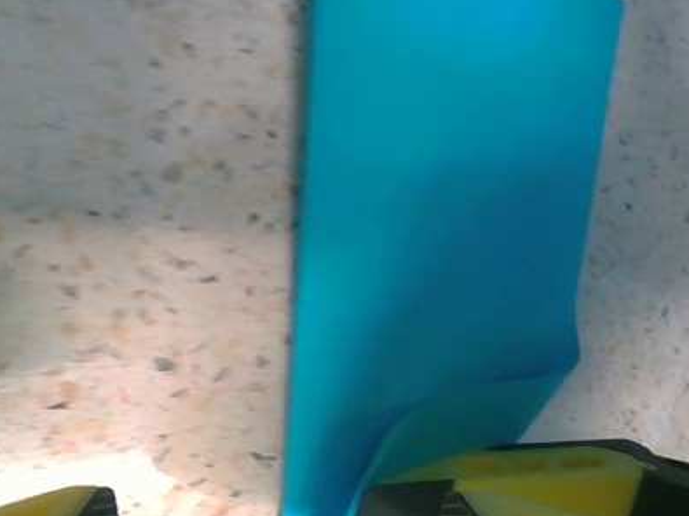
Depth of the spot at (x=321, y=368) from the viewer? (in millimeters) 144 millimetres
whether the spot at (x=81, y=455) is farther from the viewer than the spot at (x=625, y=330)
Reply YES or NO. NO
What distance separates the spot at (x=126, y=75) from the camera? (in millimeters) 105 millimetres
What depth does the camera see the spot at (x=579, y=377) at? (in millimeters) 209 millimetres
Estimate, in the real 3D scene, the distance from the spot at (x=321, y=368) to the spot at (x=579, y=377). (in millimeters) 100 millimetres
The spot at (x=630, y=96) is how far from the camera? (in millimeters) 188 millimetres
